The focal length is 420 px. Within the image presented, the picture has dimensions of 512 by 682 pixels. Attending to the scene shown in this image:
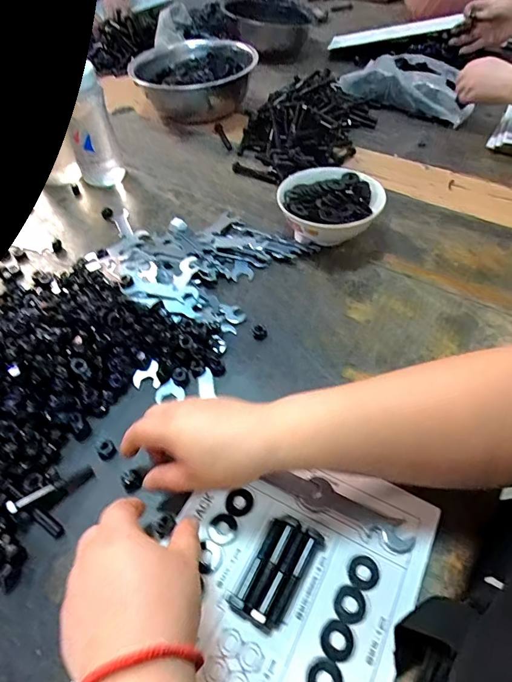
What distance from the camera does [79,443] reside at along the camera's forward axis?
0.417m

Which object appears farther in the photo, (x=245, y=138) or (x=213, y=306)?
(x=245, y=138)

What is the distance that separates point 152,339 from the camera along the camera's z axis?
0.456m

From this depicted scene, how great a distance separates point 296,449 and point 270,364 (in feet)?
0.566

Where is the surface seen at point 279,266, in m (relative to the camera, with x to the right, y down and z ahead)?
(0.031, -0.099, 0.568)

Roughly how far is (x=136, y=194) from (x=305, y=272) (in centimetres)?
33.0

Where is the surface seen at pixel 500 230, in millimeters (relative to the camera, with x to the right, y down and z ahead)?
(348, -158, 604)

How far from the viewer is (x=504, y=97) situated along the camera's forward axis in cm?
74.0

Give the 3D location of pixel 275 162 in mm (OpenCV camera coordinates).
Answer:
(33, -296, 704)

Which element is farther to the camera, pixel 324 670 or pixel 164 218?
pixel 164 218

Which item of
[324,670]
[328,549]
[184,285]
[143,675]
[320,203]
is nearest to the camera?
[143,675]

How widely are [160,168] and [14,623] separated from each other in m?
0.662

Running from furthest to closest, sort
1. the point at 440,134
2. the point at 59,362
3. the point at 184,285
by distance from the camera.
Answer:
the point at 440,134 → the point at 184,285 → the point at 59,362

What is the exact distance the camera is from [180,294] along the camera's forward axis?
500mm

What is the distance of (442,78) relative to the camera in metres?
0.865

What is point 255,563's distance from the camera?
331 mm

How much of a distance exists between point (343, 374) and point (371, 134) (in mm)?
570

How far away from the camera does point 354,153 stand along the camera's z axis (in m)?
0.757

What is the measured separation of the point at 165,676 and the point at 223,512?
155 millimetres

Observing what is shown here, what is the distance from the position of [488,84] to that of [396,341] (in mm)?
566

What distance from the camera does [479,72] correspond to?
728 mm

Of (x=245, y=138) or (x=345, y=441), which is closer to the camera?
(x=345, y=441)

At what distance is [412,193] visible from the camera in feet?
2.217
